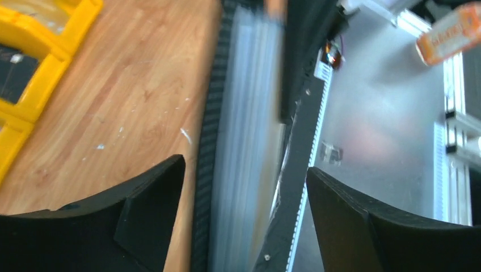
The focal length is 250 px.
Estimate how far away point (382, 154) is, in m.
0.574
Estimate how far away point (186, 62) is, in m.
0.479
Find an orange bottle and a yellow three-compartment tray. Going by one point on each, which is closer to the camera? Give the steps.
Orange bottle: pixel (453, 36), depth ≈ 64.1 cm
Yellow three-compartment tray: pixel (29, 21), depth ≈ 33.2 cm
Depths: 33.2 < 64.1
Answer: yellow three-compartment tray
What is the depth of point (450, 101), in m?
0.721
